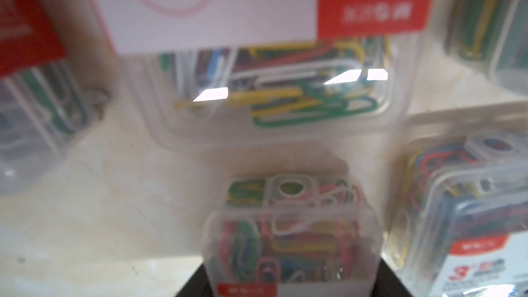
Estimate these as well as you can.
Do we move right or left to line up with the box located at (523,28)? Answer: right
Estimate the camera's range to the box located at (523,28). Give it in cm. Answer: 4.2 centimetres
